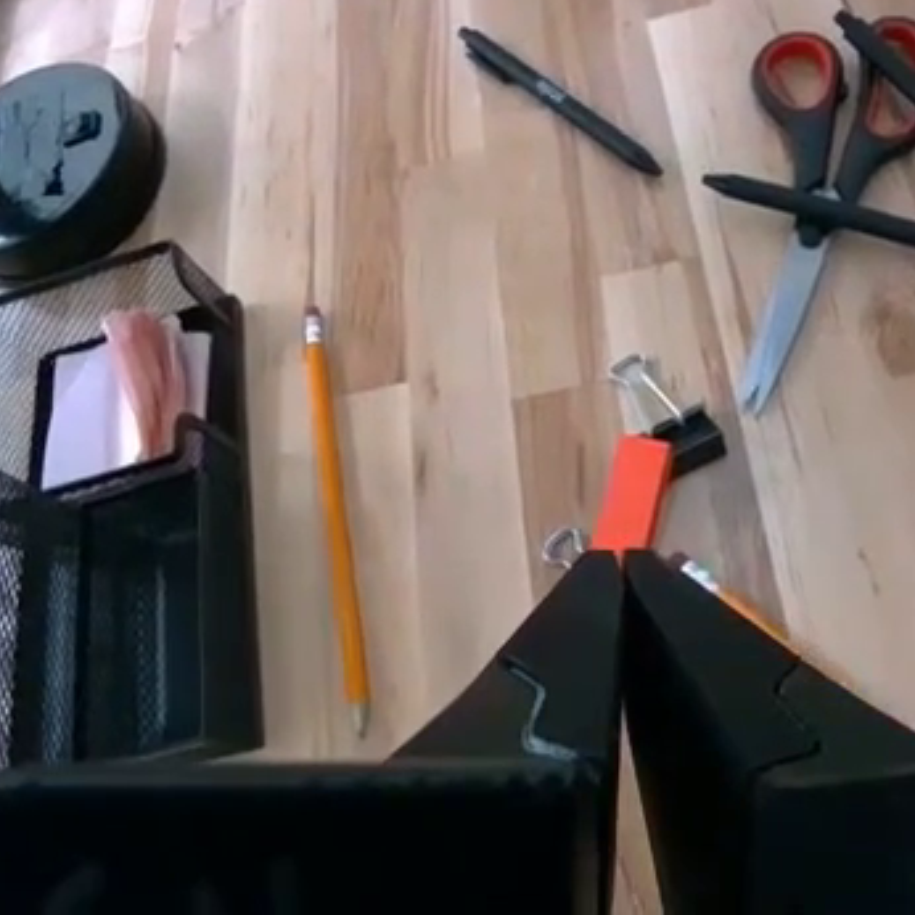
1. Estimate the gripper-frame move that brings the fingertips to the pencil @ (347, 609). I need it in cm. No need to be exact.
9 cm to the left / 12 cm down / 19 cm forward
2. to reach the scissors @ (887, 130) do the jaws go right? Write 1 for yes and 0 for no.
1
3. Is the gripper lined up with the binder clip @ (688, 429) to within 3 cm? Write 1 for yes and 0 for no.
0
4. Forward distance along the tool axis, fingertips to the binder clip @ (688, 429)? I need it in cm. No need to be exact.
~21 cm
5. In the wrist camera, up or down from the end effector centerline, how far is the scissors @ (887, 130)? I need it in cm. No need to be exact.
6 cm up
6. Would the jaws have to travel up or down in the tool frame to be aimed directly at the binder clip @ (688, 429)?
down
